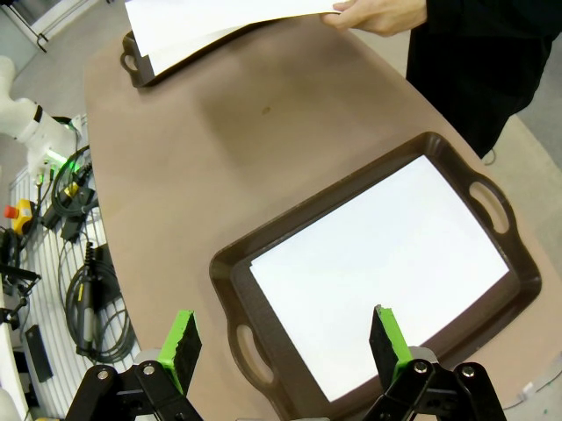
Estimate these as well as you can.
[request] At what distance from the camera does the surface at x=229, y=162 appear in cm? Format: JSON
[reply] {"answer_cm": 50.4}
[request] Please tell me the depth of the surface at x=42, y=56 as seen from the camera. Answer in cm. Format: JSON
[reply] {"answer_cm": 283.0}
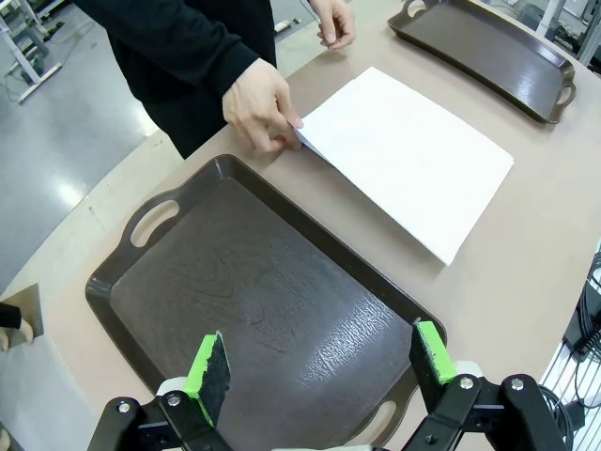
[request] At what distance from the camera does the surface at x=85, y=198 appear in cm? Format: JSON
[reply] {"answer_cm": 150.7}
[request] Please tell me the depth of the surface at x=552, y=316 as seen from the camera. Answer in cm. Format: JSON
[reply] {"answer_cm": 36.9}
